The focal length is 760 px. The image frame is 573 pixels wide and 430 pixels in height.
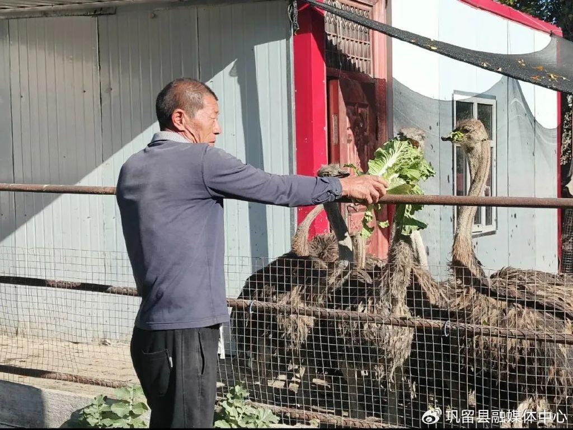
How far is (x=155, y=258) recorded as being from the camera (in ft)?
10.6

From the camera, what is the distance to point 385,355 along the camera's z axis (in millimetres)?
4473

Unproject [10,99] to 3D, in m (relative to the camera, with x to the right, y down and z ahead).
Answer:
(-2.78, -1.17, 7.66)

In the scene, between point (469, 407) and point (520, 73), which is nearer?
point (469, 407)

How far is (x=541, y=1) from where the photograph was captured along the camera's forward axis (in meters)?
14.9

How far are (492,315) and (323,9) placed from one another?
285 cm

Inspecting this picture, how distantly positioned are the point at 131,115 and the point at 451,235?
3.97 metres

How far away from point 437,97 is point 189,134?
5.72 m

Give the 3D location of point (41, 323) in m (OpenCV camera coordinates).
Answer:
(-2.38, 1.06, 7.38)

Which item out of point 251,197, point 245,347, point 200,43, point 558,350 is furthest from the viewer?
point 200,43

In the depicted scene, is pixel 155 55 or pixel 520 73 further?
pixel 155 55

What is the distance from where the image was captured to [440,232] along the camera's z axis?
852cm

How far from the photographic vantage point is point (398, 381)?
4555 mm

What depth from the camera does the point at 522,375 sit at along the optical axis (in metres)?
4.25

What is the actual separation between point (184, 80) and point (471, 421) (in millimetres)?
2495

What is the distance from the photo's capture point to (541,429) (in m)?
3.93

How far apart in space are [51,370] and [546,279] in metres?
3.92

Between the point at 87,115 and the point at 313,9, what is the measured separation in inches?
96.8

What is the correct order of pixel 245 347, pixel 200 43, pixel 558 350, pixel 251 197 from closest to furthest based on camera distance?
pixel 251 197 → pixel 558 350 → pixel 245 347 → pixel 200 43

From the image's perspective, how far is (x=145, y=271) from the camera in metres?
3.26

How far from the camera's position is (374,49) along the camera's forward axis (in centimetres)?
797

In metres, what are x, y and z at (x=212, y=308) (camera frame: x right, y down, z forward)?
(-0.32, 0.40, 3.27)

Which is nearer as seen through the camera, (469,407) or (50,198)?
(469,407)
